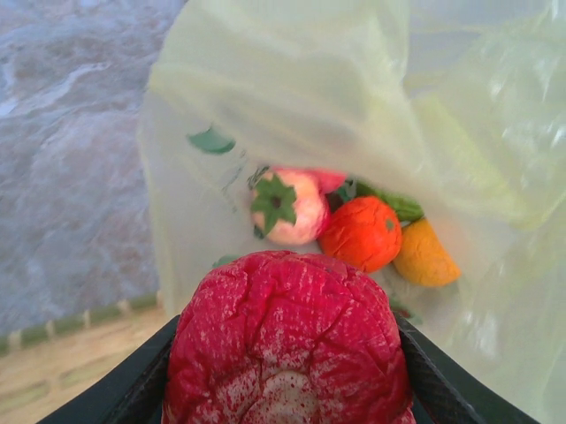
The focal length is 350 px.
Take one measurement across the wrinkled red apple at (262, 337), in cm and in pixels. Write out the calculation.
Physical size ≈ 4.9 cm
Endpoints: (174, 337), (400, 337)
Apparent size = 400 - 174 = 226 px
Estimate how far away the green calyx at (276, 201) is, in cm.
24.4
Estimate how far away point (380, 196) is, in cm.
28.7
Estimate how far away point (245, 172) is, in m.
0.286
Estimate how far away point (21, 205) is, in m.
0.201
